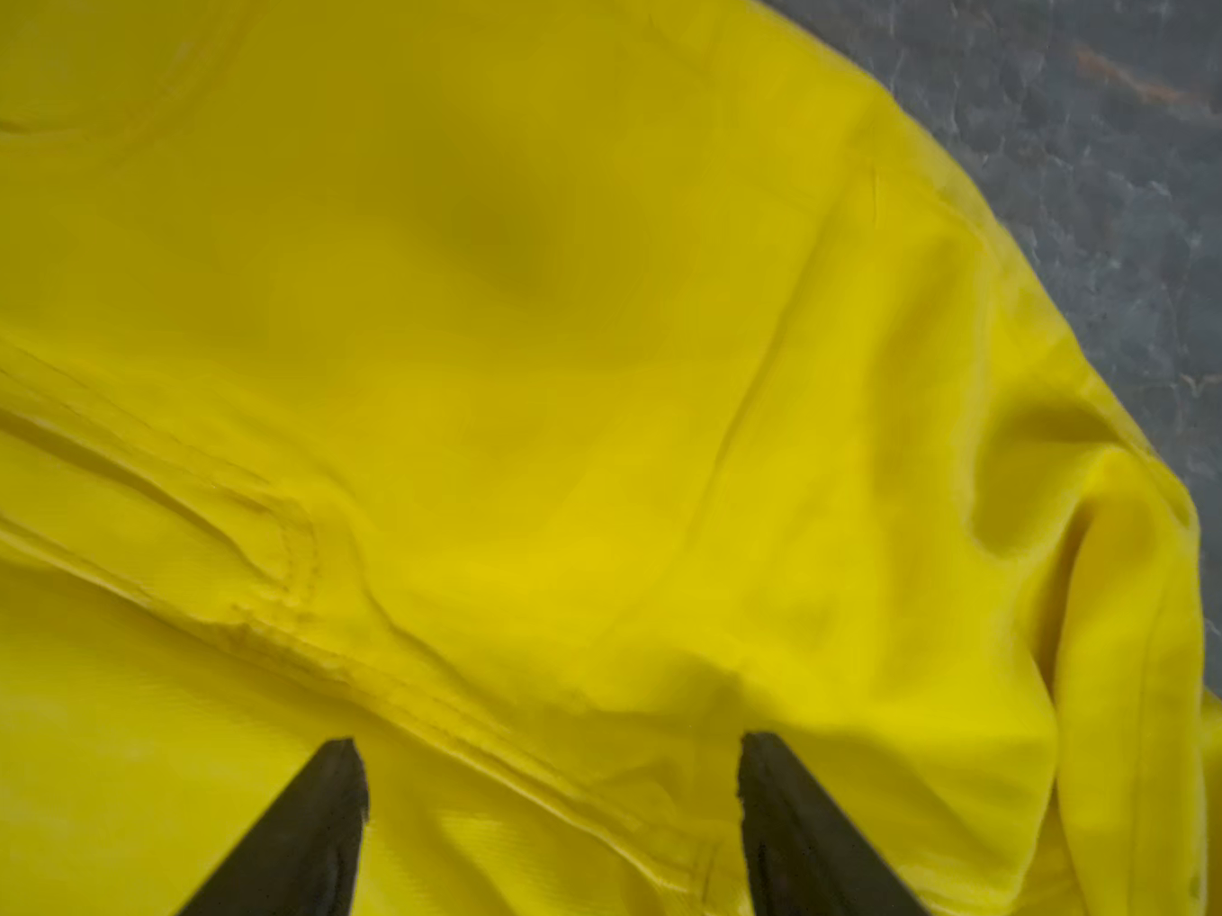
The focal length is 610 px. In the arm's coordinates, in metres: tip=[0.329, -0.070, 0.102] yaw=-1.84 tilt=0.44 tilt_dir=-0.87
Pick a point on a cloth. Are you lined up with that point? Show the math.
Cloth: pixel (369, 286)
Spot straight below the gripper: (461, 587)
Gap right in the image ≈ -0.023 m
Gap up in the image ≈ 0.079 m
Image right, in the arm's axes = (cos(yaw), sin(yaw)) = (cos(-1.84), sin(-1.84)) = (-0.266, -0.964)
Image up, in the arm's axes = (-sin(yaw), cos(yaw)) = (0.964, -0.266)
Move = gap right · image right + gap up · image up = -0.023 · (-0.266, -0.964) + 0.079 · (0.964, -0.266) = (0.082, 0.001) m
New position = tip + move = (0.329, -0.070) + (0.082, 0.001) = (0.411, -0.069) m
Distance to move = √(0.082² + 0.001²) = 0.082 m
Lined up (within 0.02 m)? 0.082 ≥ 0.02, so no
